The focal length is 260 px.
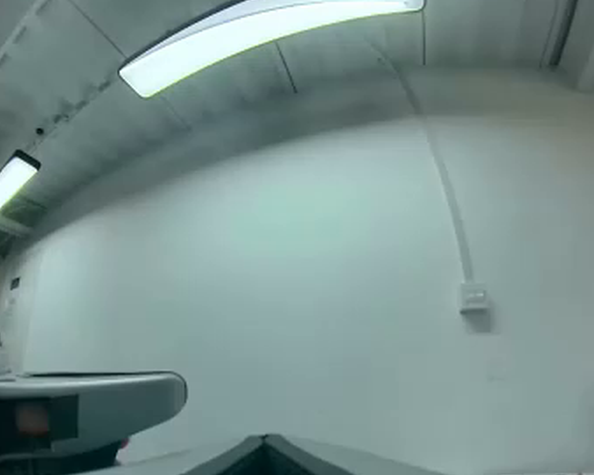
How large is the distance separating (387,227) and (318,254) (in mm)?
277

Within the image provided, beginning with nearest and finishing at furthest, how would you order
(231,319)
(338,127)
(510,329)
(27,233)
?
(510,329) → (231,319) → (338,127) → (27,233)

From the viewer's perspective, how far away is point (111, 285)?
1344 mm

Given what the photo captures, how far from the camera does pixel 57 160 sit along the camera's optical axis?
1681 millimetres

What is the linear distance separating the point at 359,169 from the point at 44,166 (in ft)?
7.870

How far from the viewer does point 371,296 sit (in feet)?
2.973

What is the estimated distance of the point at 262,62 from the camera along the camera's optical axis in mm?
1375

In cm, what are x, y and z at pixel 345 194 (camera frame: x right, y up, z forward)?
(19.9, 18.0, 112.2)

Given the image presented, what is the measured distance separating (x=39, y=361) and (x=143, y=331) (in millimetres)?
1287

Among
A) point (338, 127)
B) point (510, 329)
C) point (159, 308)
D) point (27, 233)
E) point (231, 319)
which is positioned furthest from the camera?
point (27, 233)

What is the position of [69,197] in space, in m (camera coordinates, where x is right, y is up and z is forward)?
(-2.158, 0.505, 2.083)

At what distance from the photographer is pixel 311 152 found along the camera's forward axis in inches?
50.23

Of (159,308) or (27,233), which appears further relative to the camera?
(27,233)

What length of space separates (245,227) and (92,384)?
1.140 metres

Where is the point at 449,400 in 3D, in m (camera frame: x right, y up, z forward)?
(0.499, -0.479, 0.683)

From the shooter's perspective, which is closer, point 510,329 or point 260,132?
point 510,329

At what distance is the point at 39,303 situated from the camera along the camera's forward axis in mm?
1598

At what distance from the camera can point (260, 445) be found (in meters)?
0.081

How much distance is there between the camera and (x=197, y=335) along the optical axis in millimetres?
1034

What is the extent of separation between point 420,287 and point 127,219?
5.546 ft

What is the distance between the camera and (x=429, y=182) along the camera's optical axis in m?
1.038

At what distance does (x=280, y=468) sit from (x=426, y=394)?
33.96 inches

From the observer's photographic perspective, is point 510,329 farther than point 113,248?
No
